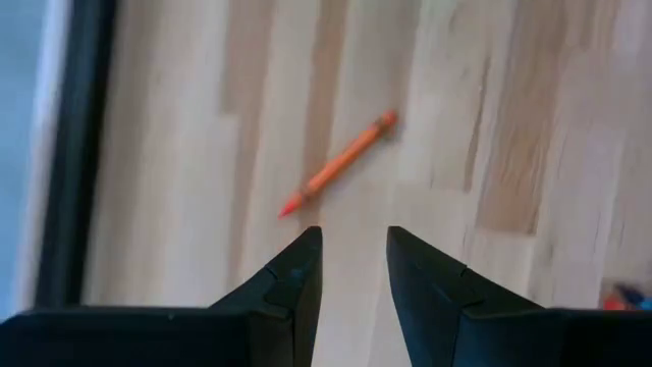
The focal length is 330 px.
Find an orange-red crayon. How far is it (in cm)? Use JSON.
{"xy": [336, 166], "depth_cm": 20.2}
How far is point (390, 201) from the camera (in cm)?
20.1
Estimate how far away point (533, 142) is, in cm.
19.8
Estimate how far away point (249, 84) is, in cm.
20.2
